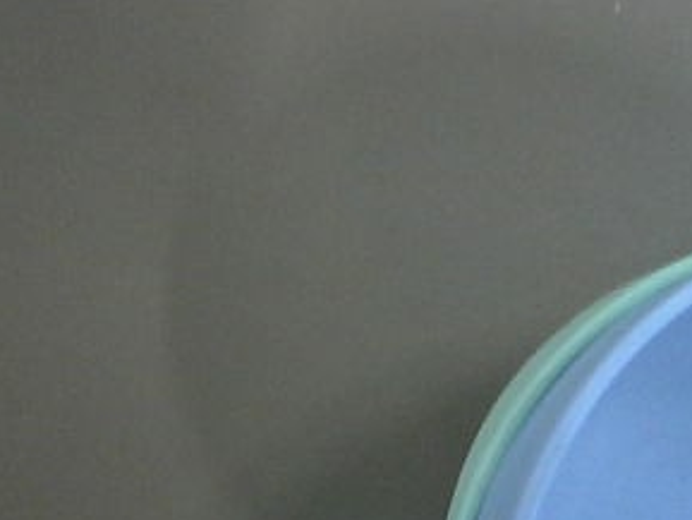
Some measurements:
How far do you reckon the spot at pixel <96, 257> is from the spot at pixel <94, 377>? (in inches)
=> It's about 1.1 inches.
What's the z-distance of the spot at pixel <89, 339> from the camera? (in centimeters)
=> It's about 25.7 centimeters away.
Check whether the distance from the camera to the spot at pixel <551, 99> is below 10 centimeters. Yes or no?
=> No.
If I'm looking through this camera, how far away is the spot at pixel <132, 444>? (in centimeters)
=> Its depth is about 25.9 centimeters.
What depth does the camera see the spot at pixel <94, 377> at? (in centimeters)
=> It's 25.7 centimeters away.
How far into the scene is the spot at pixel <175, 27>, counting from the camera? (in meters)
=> About 0.254 meters.
